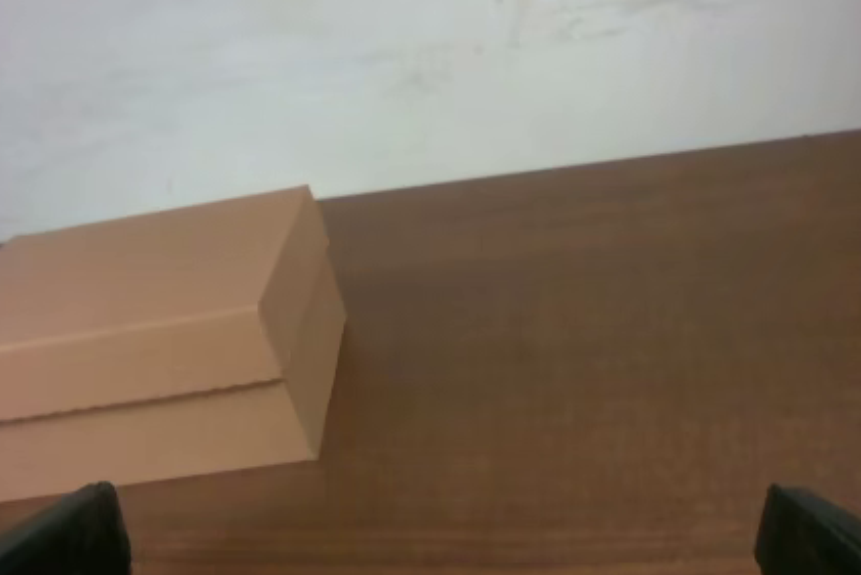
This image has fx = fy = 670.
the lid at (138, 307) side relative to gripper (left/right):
left
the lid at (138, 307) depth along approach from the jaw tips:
7.9 in
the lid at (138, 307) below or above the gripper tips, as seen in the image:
above
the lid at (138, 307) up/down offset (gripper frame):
2.8 in down
